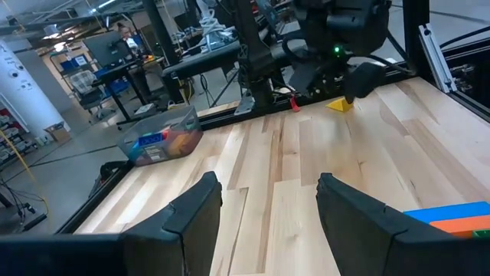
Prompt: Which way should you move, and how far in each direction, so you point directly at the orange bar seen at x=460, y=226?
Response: right by 18.4 cm and down by 9.5 cm

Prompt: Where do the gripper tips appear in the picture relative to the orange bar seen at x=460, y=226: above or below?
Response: above

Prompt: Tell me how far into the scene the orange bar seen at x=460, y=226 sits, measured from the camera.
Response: 22.4 cm

